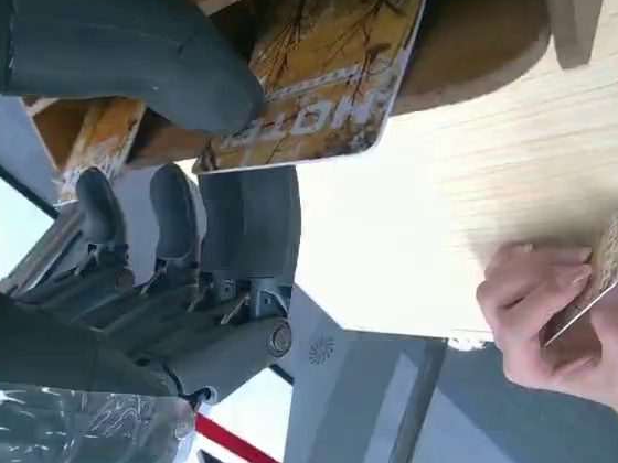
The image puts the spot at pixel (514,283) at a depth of 0.282 meters.
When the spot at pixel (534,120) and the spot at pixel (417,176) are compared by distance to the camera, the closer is the spot at pixel (534,120).
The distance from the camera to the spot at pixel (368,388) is 1.271 meters.
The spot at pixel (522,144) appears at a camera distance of 0.257 meters.
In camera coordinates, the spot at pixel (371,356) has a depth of 1.308 meters.
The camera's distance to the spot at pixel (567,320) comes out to 0.265 meters.
